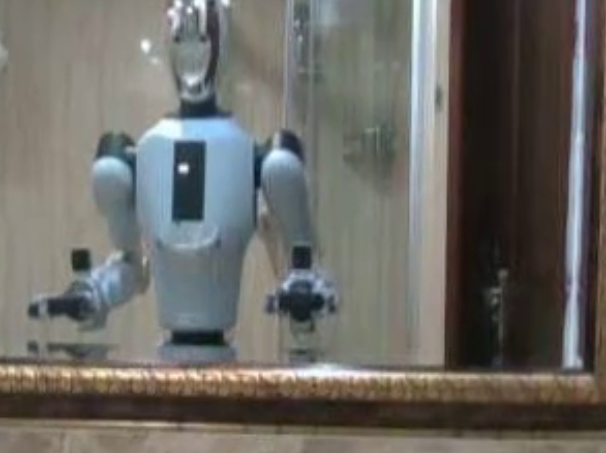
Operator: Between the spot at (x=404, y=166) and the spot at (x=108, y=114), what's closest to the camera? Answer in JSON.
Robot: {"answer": "spot at (x=404, y=166)"}
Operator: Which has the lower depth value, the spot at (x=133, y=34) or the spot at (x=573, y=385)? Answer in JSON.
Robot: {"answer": "spot at (x=573, y=385)"}
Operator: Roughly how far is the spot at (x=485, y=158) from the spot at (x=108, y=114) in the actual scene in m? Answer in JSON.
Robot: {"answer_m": 1.76}
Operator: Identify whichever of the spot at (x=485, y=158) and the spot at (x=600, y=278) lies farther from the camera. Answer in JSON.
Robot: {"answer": "spot at (x=485, y=158)"}
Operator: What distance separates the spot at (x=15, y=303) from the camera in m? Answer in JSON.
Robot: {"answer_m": 2.89}
